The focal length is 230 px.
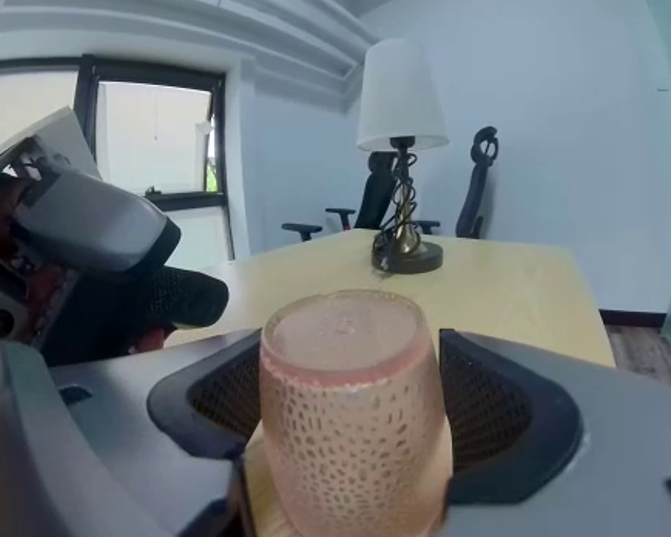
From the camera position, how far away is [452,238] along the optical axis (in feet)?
1.757

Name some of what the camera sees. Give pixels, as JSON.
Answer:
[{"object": "pale pink cup", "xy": [355, 426]}]

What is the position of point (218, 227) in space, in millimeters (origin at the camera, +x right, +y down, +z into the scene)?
(-847, -267, 1576)

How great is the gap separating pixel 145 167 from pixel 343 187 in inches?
60.05

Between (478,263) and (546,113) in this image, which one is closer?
(478,263)

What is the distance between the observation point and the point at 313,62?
1.400 m

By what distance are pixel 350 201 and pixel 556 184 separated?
1.546 metres

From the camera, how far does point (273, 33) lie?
106.0 cm

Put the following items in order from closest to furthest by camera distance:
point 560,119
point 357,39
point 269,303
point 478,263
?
point 269,303 < point 478,263 < point 560,119 < point 357,39

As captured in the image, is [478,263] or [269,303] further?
[478,263]

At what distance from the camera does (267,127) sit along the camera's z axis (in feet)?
4.391

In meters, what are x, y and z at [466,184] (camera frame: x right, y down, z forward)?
(0.844, -0.513, 1.284)

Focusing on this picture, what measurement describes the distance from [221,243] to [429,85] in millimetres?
1672

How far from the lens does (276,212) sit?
153.7 centimetres

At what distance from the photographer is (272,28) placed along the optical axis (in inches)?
39.69

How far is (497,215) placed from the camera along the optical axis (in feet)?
3.974

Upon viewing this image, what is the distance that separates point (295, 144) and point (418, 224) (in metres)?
1.059

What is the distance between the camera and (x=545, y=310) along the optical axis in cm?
20.6
